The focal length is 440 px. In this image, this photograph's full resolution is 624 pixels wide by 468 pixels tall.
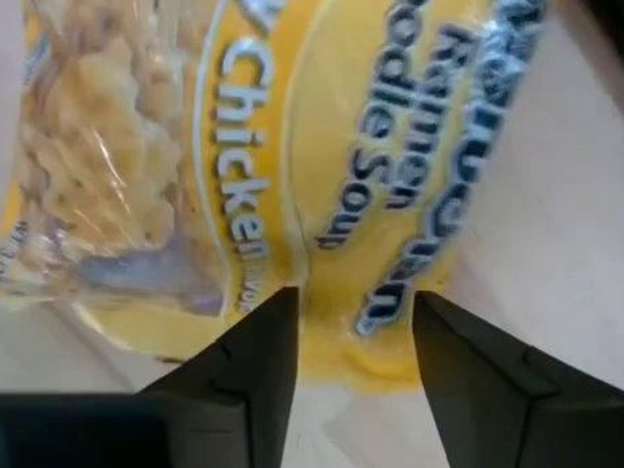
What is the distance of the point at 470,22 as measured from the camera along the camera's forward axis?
0.274 ft

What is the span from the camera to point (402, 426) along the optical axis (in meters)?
0.141

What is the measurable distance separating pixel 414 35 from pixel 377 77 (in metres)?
0.011

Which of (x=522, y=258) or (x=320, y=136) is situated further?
(x=522, y=258)

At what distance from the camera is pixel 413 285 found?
0.104 m

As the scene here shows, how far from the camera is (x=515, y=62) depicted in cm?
8.6

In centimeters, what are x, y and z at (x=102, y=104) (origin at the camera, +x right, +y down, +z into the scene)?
(-4.0, -2.5, 8.3)

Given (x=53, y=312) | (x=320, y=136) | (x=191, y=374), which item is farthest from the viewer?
(x=53, y=312)

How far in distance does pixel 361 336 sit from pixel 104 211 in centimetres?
6.6

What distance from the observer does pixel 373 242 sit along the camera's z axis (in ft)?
0.307

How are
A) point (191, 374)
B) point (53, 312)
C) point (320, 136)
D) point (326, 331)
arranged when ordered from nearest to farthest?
1. point (191, 374)
2. point (320, 136)
3. point (326, 331)
4. point (53, 312)

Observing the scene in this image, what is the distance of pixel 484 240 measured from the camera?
132 millimetres

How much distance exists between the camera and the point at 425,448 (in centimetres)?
14.2

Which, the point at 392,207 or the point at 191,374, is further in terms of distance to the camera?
the point at 392,207

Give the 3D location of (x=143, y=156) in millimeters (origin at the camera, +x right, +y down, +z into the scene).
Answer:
(-33, -15, 85)

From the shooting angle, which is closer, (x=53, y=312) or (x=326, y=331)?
(x=326, y=331)

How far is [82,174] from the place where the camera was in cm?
8.7

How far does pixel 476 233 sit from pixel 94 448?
11.9cm

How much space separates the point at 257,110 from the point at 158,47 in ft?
0.071

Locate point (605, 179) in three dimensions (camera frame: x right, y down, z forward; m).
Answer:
(0.089, -0.017, 0.130)

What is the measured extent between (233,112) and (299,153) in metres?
0.015

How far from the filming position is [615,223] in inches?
5.21

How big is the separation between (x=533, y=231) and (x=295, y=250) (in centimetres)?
8.1
